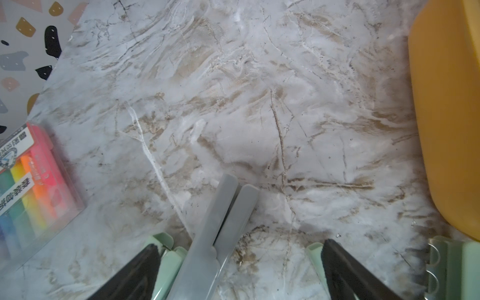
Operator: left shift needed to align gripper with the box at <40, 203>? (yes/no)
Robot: yes
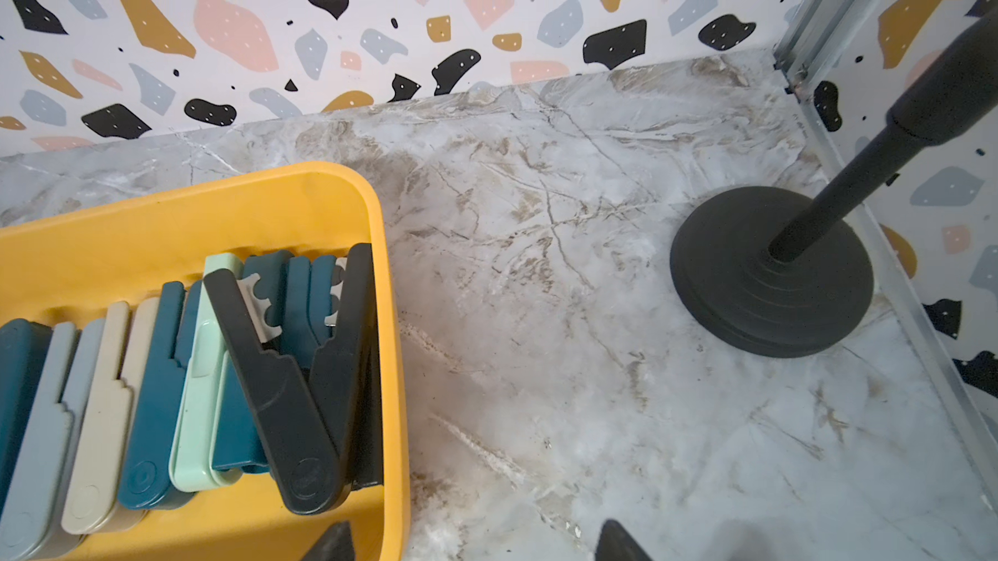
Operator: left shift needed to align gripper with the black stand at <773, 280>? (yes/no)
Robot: no
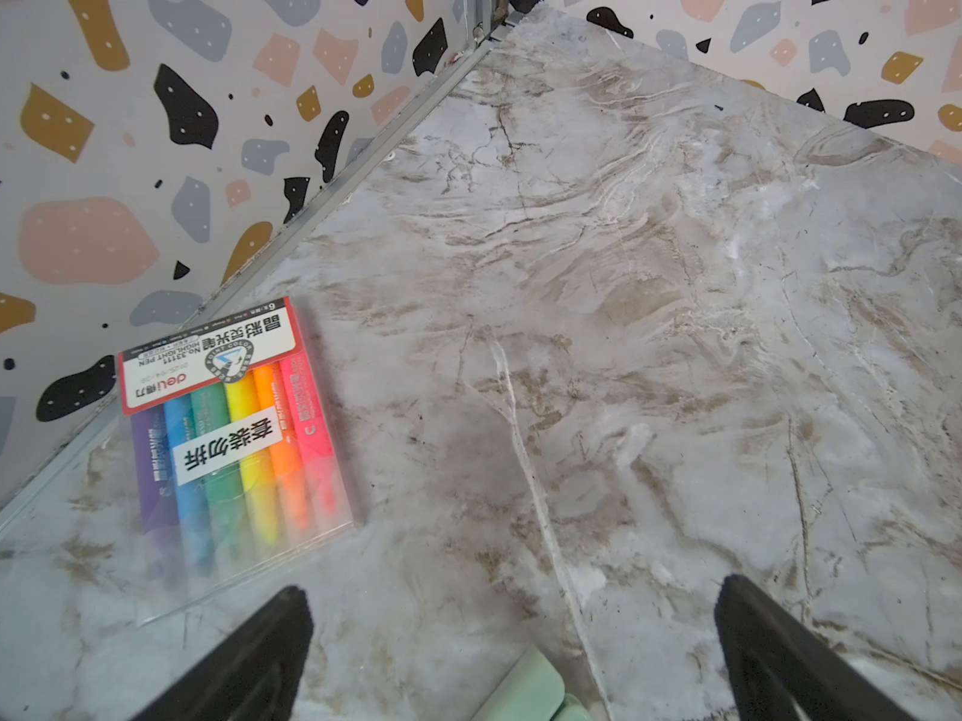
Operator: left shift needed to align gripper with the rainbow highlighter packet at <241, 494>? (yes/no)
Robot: yes
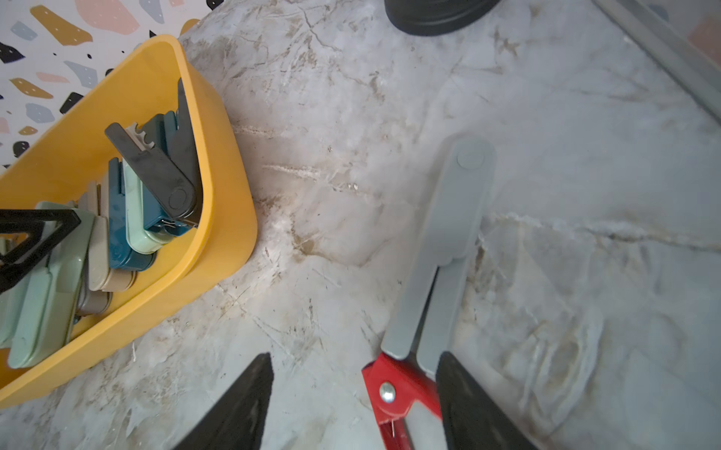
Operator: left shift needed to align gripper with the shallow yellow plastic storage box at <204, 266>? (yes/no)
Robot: yes
